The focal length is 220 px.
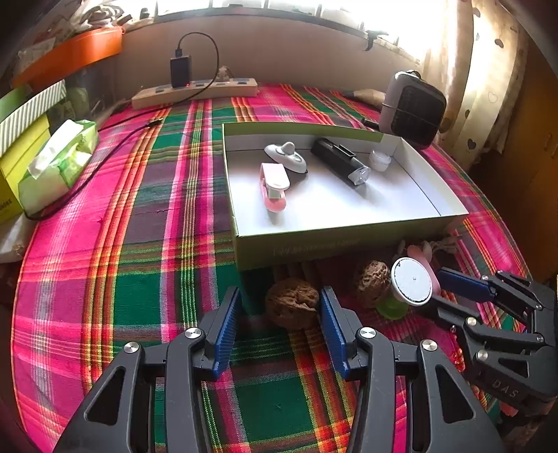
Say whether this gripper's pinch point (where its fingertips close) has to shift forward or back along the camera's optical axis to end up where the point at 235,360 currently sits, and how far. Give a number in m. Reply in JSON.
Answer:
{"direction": "back", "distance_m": 0.026}

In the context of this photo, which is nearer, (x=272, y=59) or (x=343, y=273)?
(x=343, y=273)

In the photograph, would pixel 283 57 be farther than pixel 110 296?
Yes

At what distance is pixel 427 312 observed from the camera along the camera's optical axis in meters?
0.117

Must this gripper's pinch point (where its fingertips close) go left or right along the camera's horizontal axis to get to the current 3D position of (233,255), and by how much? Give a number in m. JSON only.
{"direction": "left", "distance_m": 0.031}

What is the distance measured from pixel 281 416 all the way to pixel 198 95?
46.5 centimetres

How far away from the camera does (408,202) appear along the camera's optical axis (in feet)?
0.687

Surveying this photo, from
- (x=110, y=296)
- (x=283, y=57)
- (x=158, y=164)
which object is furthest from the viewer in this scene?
(x=283, y=57)

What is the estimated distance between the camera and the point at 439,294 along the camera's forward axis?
123 mm

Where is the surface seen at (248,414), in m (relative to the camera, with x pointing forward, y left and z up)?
(0.086, 0.017, -0.096)

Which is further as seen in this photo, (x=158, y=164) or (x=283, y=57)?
(x=283, y=57)

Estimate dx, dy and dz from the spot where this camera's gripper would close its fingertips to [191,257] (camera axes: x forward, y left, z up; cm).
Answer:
(0.9, 6.0, 2.1)

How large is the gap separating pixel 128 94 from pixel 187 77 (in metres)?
0.231

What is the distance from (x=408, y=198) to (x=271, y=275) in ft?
0.608

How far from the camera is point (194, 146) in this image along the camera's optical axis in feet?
0.721

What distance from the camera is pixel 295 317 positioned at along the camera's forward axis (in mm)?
109

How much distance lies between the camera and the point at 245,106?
30.6cm

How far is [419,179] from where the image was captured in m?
0.232

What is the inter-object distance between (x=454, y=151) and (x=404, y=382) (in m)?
0.640

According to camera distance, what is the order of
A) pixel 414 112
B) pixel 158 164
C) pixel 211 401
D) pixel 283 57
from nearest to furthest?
pixel 211 401 < pixel 158 164 < pixel 414 112 < pixel 283 57

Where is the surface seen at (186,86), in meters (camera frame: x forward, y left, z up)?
(0.317, 0.182, 0.296)

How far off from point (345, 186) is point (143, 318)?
20.7 cm

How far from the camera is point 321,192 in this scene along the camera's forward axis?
0.635 feet

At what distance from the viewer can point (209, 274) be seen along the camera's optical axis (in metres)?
0.134

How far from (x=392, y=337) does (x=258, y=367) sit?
0.298ft

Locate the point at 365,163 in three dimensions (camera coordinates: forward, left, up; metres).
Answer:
(0.242, -0.108, 0.092)

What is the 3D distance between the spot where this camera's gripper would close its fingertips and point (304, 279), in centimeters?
2.1
